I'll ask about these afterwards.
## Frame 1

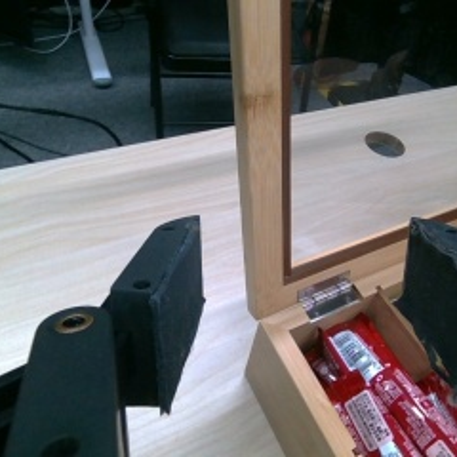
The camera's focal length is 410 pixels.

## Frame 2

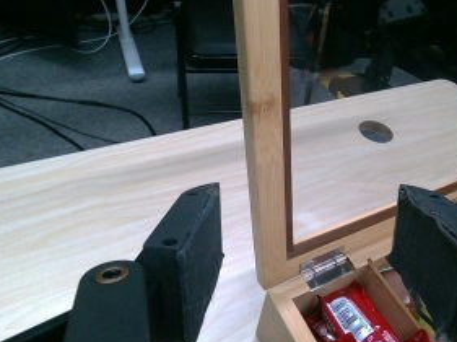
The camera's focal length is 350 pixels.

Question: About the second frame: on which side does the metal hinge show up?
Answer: Right.

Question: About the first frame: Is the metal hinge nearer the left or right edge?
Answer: Right.

